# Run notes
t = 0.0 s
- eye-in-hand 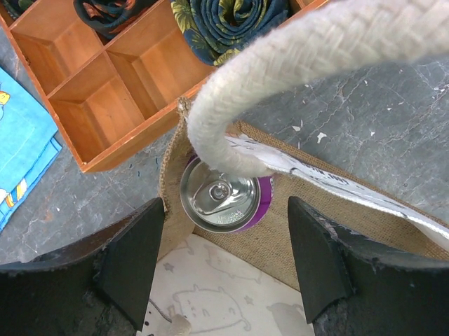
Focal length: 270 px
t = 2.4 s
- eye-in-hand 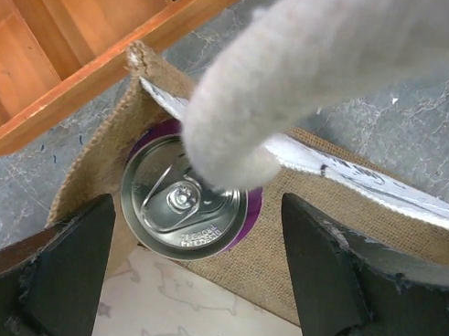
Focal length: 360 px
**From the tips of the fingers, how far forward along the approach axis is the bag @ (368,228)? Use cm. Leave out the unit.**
3.6

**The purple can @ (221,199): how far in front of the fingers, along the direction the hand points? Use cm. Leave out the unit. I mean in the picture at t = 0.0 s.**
1.6

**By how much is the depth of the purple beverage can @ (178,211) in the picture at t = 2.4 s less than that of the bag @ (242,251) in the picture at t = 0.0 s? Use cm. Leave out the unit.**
14.5

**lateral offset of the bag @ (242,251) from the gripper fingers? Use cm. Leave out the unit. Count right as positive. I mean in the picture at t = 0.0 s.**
1.7

